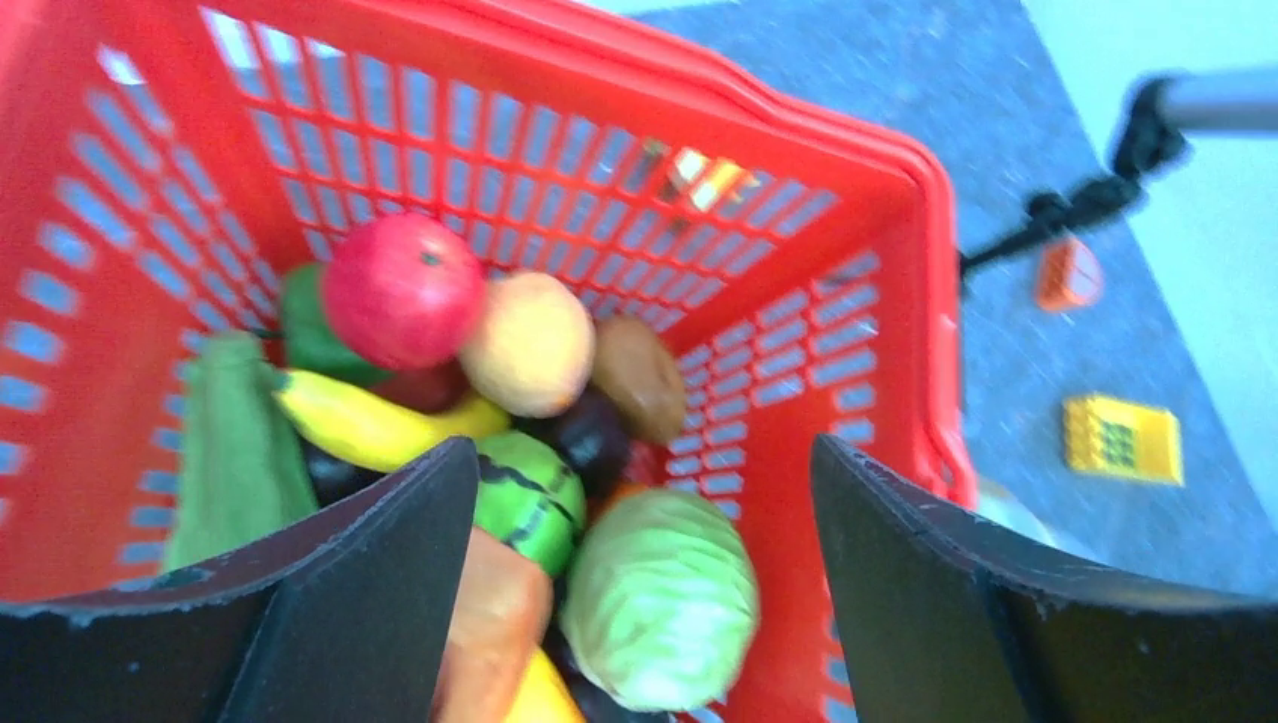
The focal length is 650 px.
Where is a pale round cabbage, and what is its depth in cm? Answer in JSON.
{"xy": [659, 616], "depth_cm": 26.7}
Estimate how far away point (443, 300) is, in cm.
30.4
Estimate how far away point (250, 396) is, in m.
0.286
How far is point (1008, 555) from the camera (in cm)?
7.9
